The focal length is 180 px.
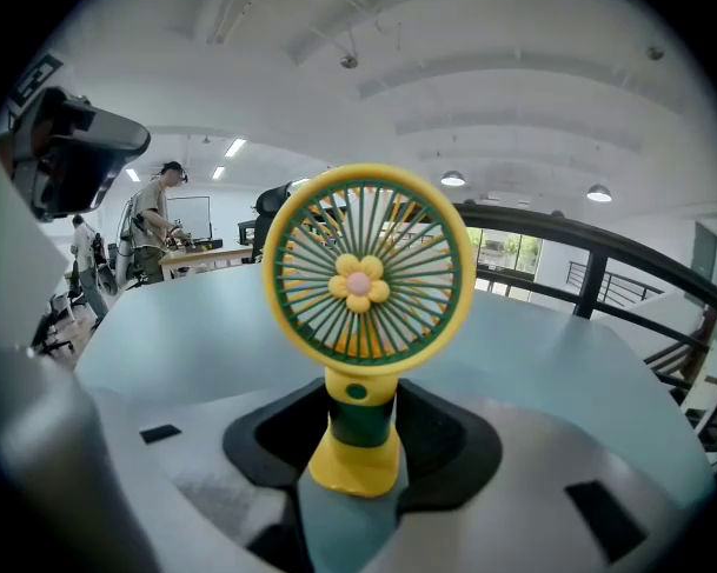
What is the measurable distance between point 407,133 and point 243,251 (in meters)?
4.289

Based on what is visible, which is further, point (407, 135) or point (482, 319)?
point (407, 135)

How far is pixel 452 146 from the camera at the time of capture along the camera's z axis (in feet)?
10.667

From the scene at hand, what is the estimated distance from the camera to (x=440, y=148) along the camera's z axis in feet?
11.416

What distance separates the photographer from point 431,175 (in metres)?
4.762

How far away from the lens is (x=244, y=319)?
24.8 centimetres

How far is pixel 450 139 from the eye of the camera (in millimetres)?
3059

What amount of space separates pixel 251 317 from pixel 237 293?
0.470 feet

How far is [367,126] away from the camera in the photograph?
2752 millimetres

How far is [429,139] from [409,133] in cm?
48.9

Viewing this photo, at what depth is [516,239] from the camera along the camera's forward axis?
442.9 centimetres

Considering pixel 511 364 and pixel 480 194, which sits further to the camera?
pixel 480 194

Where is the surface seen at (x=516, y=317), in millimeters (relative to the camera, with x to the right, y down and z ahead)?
(331, 64, 295)

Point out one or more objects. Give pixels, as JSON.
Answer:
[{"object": "small yellow-and-green fan", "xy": [369, 278]}, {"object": "pale blue table", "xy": [164, 337]}]

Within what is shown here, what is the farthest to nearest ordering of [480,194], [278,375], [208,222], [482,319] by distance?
[480,194], [208,222], [482,319], [278,375]

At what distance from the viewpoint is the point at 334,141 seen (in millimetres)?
2477

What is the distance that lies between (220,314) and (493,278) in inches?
29.61

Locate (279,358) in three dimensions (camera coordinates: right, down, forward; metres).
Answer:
(-0.085, 0.077, 0.175)
